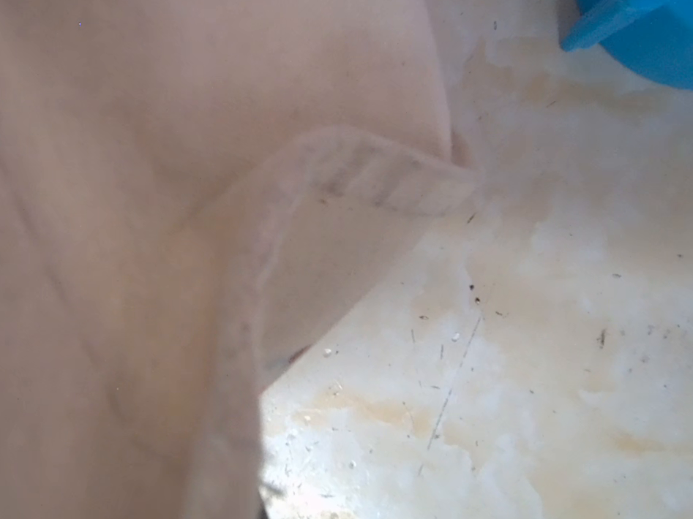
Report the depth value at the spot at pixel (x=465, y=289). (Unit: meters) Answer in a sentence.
The spot at pixel (x=465, y=289) has a depth from the camera of 0.231 meters.
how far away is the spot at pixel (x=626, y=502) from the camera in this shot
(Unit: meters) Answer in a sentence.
Measured from the camera, the spot at pixel (x=626, y=502) is 0.242 meters away.
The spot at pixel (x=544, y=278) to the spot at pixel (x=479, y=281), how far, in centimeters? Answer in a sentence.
The distance from the spot at pixel (x=544, y=278) to the spot at pixel (x=479, y=281) is 2.4 centimeters.
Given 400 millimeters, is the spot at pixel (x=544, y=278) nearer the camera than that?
Yes.
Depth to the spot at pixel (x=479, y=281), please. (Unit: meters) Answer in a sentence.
The estimated depth of the spot at pixel (x=479, y=281) from the camera is 0.232 meters.
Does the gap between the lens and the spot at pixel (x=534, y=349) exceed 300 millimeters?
No.
